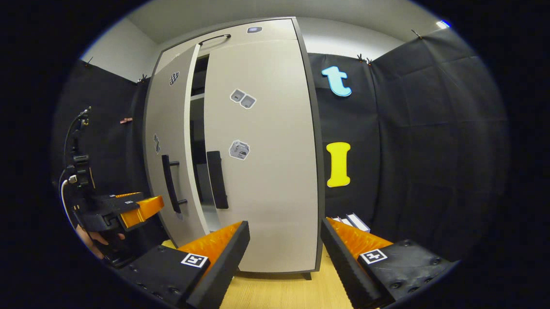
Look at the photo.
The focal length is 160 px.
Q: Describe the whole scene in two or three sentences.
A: A tall, pale two-door cabinet with dark edges and dark handles stands in the middle, with its left door slightly open and a few stickers on its front. Black fabric hangs on both sides, and a blue letter t and a yellow letter I are on the dark backdrop to the right. Black and orange gripper parts reach in from the bottom, and another robot arm is visible on the left.
Q: I'd like to know which is nearer the camera: the spot at pixel (392,61) or the spot at pixel (207,250).
A: the spot at pixel (207,250)
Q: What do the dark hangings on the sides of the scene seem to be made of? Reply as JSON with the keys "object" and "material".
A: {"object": "dark hangings", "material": "fabric"}
Q: Need the closer of the cabinet @ (259,168) and the spot at pixel (402,175) to the camera.
A: the cabinet @ (259,168)
Q: Distance of the spot at pixel (363,103) from camera < 50 centimetres? Answer yes or no.
A: no
Q: Could you estimate how far the spot at pixel (388,174) is from the camera? Spell it out.
A: eighty-five centimetres
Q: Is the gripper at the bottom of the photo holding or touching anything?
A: No, the gripper's jaws appear open and empty.
